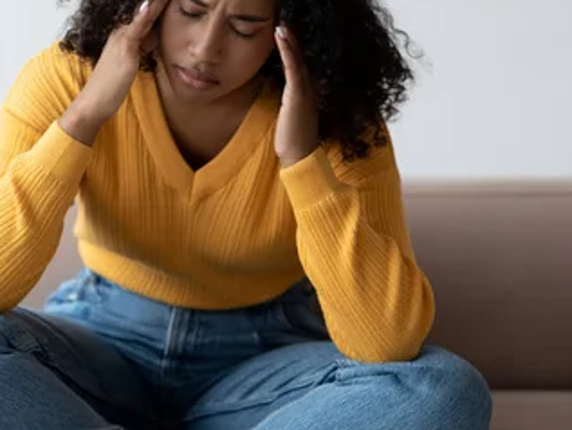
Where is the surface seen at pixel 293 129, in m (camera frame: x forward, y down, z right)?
(2.02, -0.12, 0.01)

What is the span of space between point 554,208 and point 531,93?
718 mm

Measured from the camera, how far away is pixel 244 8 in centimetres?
195

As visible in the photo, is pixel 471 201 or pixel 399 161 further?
pixel 399 161

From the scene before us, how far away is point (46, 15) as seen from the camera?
313cm

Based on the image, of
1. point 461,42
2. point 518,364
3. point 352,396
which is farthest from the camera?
point 461,42

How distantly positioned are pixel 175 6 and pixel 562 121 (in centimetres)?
139

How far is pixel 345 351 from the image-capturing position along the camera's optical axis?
79.7 inches

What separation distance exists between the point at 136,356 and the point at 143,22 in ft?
1.60

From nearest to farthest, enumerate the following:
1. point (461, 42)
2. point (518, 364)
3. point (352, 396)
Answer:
point (352, 396), point (518, 364), point (461, 42)

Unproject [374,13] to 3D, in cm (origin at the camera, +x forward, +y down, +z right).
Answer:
(214, -29, 13)

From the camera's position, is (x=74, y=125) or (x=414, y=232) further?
(x=414, y=232)

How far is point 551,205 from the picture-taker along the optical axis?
2479 mm

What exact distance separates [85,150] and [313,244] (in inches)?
13.0

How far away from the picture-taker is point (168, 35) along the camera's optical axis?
6.56 feet

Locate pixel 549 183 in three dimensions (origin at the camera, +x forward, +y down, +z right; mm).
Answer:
(2503, -53, 434)

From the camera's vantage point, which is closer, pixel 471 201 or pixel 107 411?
pixel 107 411

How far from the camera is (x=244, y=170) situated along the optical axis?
83.2 inches

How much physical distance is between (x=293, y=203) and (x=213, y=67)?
0.22 metres

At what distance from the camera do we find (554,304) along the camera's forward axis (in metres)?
2.46

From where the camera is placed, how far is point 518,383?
2467mm

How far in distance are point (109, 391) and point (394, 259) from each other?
1.43 feet

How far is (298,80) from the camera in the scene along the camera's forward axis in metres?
2.03
